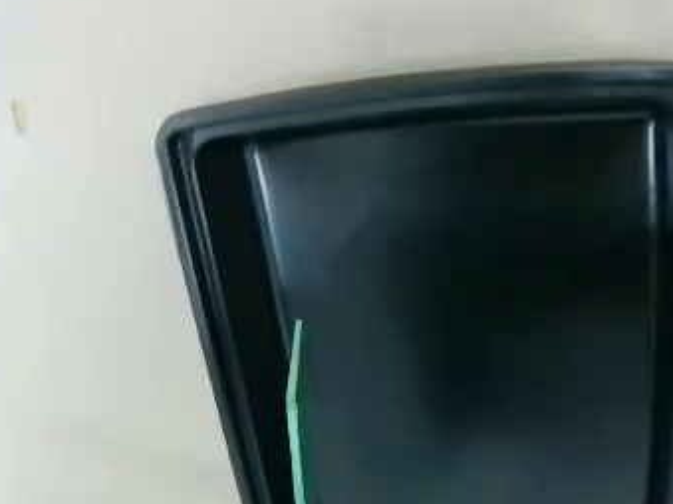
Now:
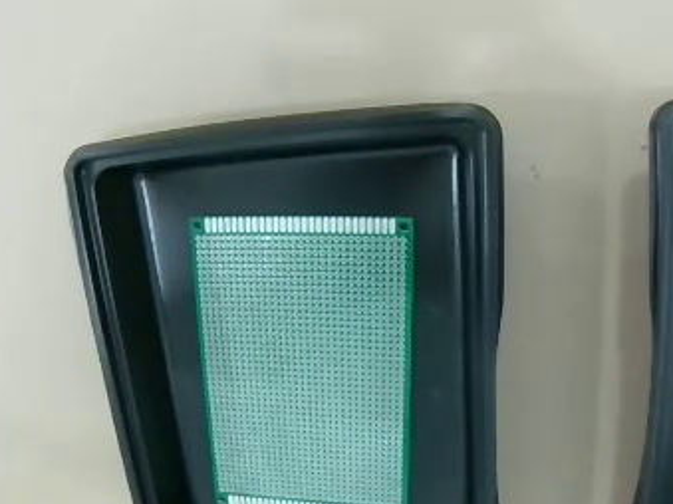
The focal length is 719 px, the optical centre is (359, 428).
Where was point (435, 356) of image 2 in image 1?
[618, 366]
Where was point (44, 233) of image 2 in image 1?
[139, 214]
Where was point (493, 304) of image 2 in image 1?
out of view
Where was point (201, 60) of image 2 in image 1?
[320, 1]
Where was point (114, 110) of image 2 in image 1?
[215, 65]
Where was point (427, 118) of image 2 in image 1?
[621, 69]
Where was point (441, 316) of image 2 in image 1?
[627, 319]
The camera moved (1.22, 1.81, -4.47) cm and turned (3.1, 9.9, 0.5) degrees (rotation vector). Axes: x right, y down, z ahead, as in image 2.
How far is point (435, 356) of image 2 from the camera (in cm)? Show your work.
Match in image 1: (618, 366)
Lens distortion: too large to triangulate
Depth by eye ~ 25.0 cm
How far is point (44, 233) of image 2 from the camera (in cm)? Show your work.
Match in image 1: (139, 214)
Lens distortion: too large to triangulate
Depth by eye ~ 25.6 cm
